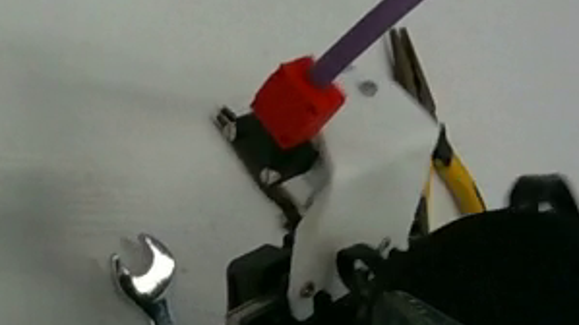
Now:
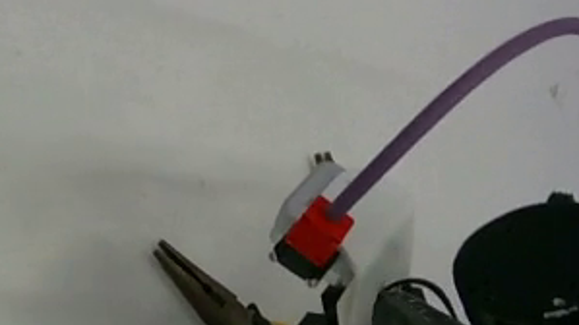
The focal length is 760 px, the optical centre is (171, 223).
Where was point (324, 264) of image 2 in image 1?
moved
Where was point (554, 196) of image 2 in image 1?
moved
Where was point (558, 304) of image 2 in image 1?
moved
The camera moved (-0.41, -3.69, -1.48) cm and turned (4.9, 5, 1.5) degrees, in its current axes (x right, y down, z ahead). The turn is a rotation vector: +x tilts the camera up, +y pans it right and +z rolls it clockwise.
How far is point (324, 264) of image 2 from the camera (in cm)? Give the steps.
Match in image 1: it moved, so can't triangulate
Estimated depth ≈ 30.2 cm
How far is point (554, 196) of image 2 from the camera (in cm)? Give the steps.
Match in image 1: it moved, so can't triangulate
Estimated depth ≈ 26.2 cm
